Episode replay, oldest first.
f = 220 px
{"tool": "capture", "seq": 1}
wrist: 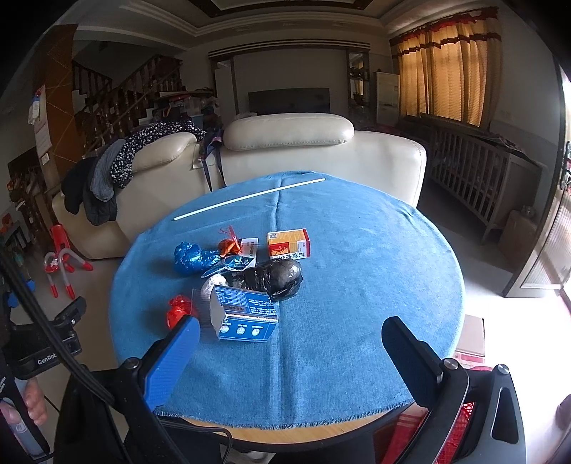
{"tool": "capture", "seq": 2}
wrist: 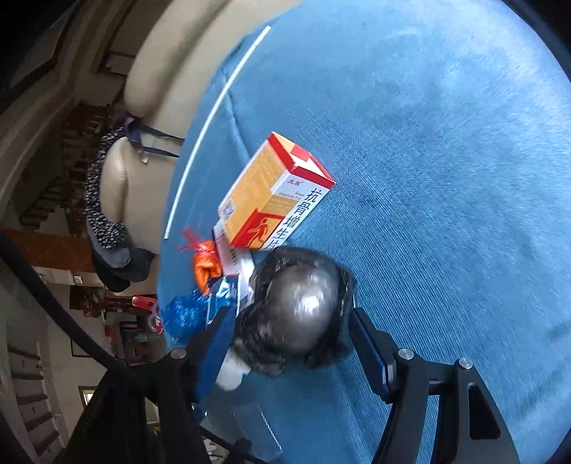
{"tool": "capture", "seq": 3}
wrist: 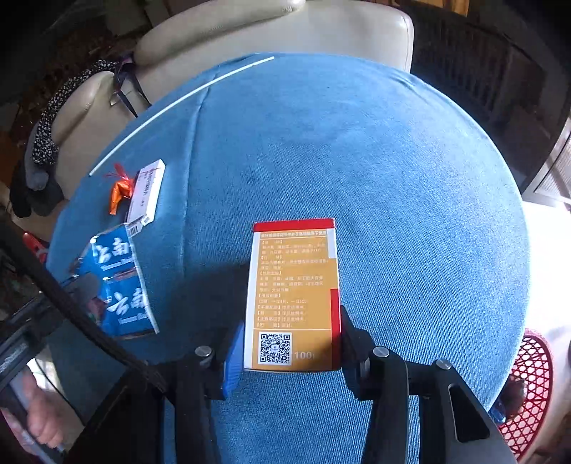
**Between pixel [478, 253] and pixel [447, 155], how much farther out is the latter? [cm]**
5.0 cm.

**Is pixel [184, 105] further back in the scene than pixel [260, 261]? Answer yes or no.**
Yes.

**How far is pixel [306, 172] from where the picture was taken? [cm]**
20.6 cm.

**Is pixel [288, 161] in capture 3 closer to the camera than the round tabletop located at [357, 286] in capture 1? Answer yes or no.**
Yes.

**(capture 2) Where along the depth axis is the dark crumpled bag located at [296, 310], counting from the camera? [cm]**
11.5 cm.

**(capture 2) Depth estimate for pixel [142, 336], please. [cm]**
242.3 cm.

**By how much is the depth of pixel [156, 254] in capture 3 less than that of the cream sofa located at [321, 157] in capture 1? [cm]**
62.2 cm.

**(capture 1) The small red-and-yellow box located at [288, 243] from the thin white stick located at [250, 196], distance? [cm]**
36.2 cm.

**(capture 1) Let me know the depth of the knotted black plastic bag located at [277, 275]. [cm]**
36.5 cm.

